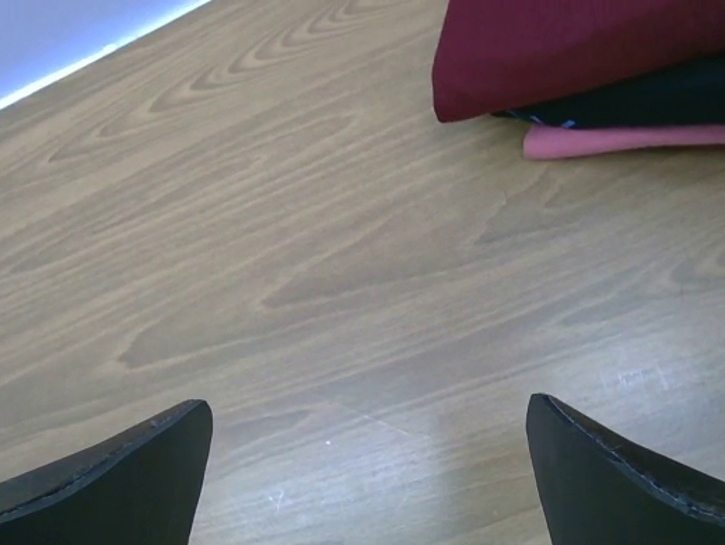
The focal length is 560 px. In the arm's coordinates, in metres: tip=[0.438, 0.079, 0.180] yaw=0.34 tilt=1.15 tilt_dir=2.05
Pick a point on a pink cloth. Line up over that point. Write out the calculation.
Pink cloth: at (543, 143)
Spot straight below the gripper: (462, 447)
Gap right in the picture ≈ 0.054 m
Gap up in the picture ≈ 0.154 m
Picture right, in the arm's axes = (cos(yaw), sin(yaw)) = (cos(0.34), sin(0.34)) = (0.943, 0.333)
Picture up, in the arm's axes = (-sin(yaw), cos(yaw)) = (-0.333, 0.943)
Move = gap right × picture right + gap up × picture up = 0.054 × (0.943, 0.333) + 0.154 × (-0.333, 0.943) = (0.000, 0.163) m
Target = tip + move = (0.438, 0.079) + (0.000, 0.163) = (0.438, 0.242) m
Distance to move = √(0.000² + 0.163²) = 0.163 m
Lined up already (within 0.02 m)? 0.163 ≥ 0.02, so no
